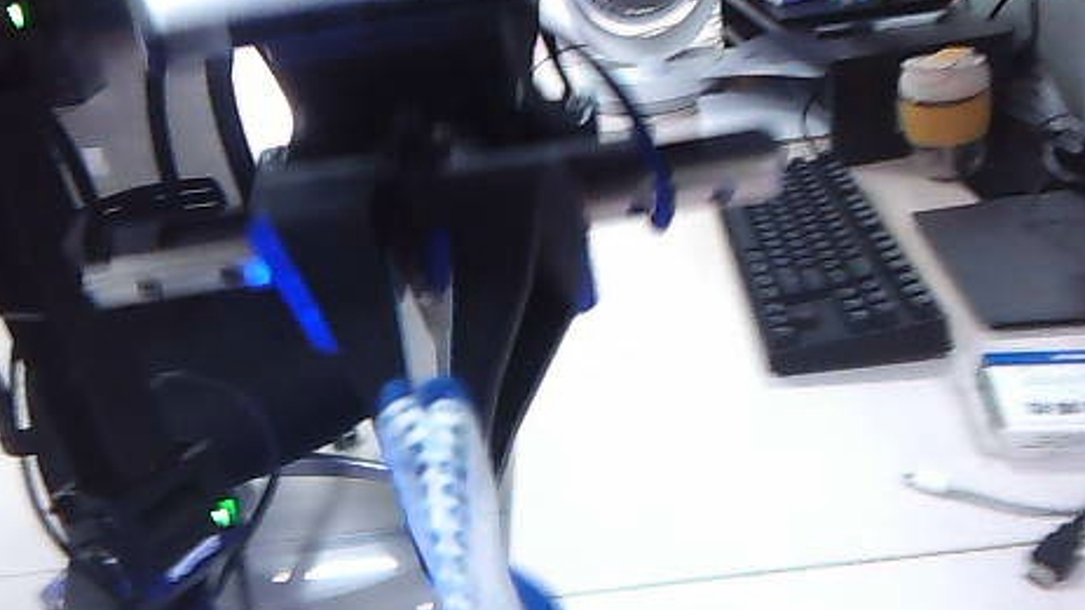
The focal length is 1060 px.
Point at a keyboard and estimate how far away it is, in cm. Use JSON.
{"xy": [840, 299], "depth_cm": 84.1}
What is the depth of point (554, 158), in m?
0.232
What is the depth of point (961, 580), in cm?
59.9
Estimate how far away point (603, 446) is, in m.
0.759
